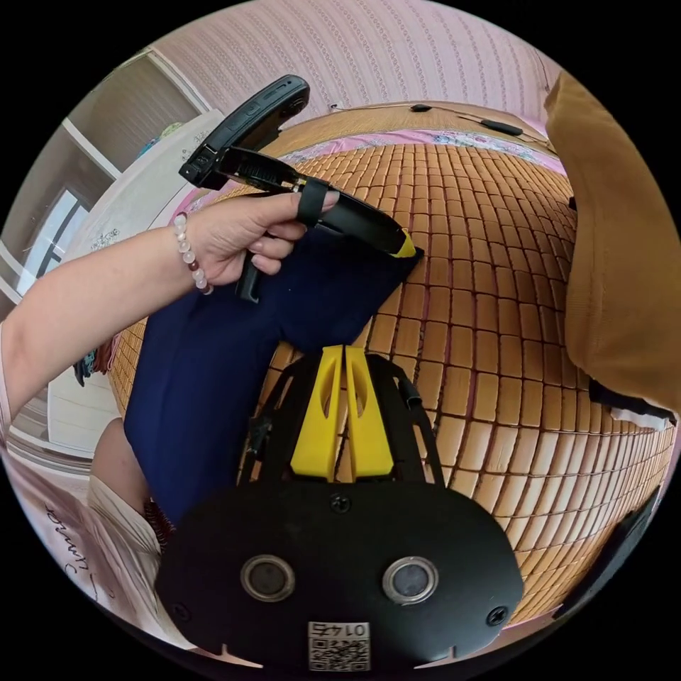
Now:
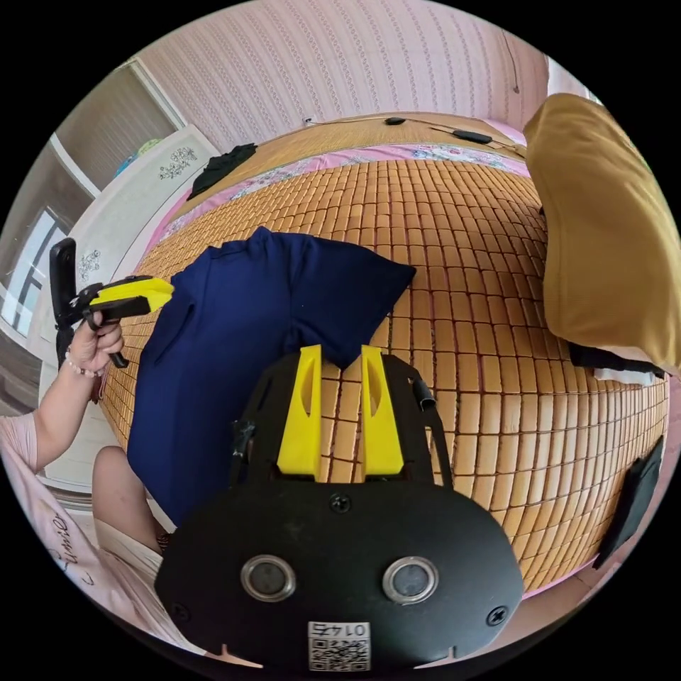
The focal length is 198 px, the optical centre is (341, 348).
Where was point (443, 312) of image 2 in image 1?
[439, 313]
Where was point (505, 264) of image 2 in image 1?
[525, 263]
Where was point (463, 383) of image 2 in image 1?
[448, 402]
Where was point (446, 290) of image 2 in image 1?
[447, 286]
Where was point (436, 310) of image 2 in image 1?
[431, 309]
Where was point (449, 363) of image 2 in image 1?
[434, 376]
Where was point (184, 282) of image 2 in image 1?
moved
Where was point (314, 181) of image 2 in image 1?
[326, 163]
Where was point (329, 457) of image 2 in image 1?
hidden
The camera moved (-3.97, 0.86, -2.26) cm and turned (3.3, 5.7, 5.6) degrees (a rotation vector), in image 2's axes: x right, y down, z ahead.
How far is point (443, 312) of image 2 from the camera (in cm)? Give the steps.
Same point in image 1: (439, 313)
Lens distortion: too large to triangulate
Depth by eye ≈ 17.8 cm
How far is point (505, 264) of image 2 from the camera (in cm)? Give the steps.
Same point in image 1: (525, 263)
Lens distortion: too large to triangulate
Depth by eye ≈ 17.6 cm
